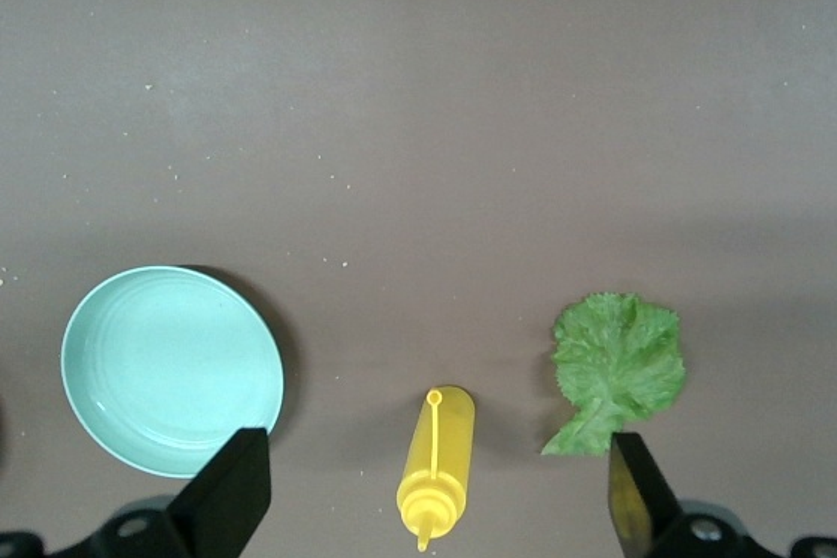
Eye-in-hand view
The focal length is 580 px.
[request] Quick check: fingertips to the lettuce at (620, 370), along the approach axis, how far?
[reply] 0.331 m
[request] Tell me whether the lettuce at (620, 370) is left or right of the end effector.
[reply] Right
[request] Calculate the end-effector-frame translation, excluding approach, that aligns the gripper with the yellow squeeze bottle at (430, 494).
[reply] Left: 0.022 m; down: 0.137 m
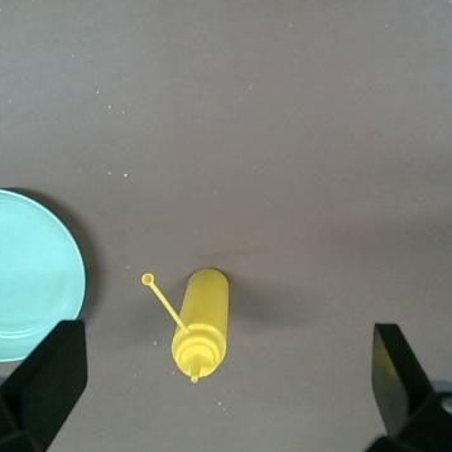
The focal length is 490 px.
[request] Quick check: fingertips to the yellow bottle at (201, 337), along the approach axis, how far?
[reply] 0.234 m
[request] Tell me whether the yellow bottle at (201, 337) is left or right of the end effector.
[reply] Left
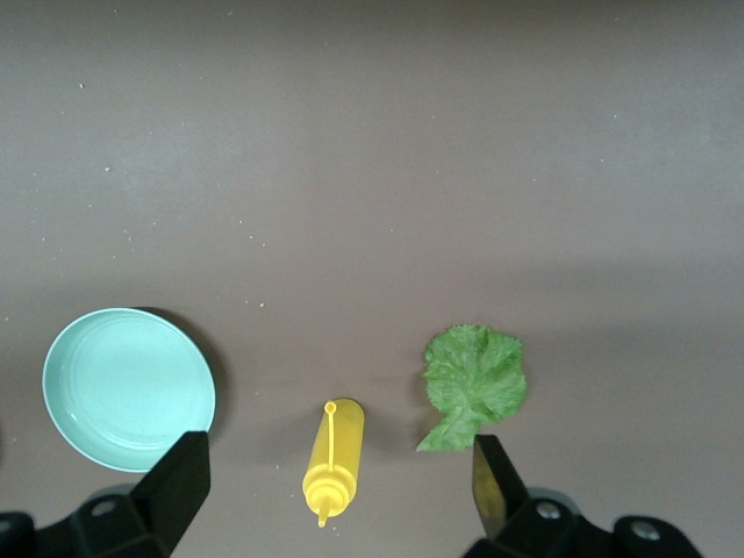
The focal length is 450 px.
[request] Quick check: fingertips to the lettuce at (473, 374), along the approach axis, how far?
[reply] 0.331 m
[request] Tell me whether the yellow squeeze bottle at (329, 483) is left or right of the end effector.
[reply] Left
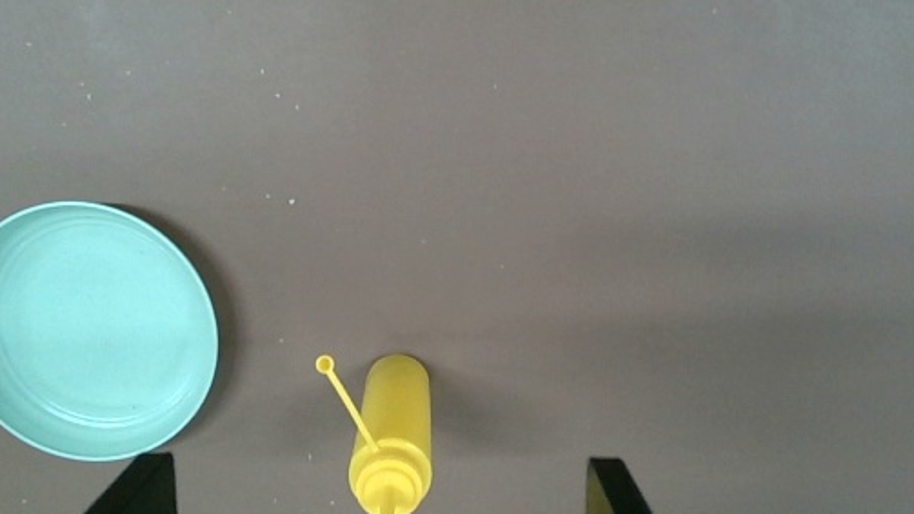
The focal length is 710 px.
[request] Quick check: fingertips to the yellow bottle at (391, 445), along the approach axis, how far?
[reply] 0.224 m
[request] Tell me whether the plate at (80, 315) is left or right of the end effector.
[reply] Left
